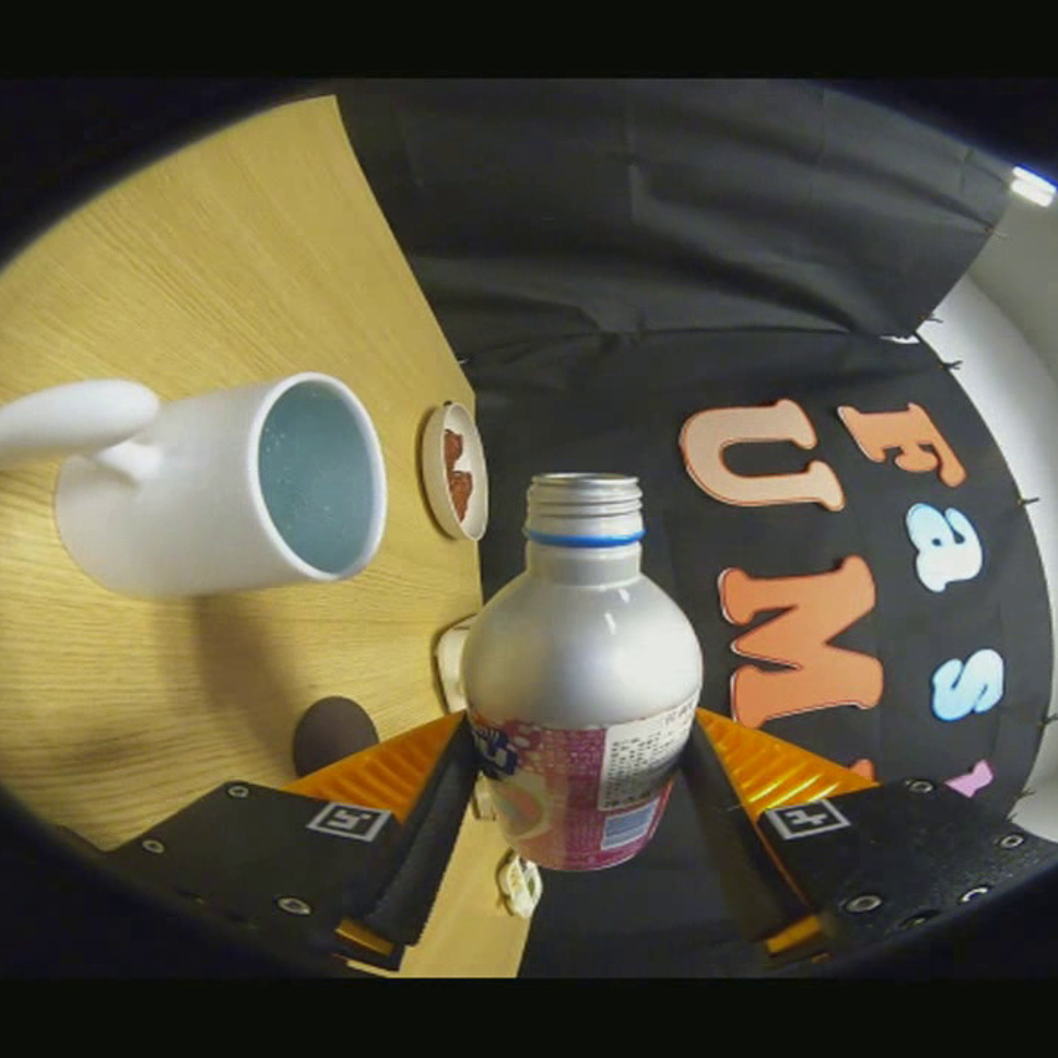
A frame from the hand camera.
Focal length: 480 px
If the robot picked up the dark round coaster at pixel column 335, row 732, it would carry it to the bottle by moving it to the right in the frame.
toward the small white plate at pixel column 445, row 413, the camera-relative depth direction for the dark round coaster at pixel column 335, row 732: farther
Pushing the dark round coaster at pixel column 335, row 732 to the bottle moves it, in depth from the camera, closer
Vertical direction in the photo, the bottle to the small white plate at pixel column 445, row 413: up.
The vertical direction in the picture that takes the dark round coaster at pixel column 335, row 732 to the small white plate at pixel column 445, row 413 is up.
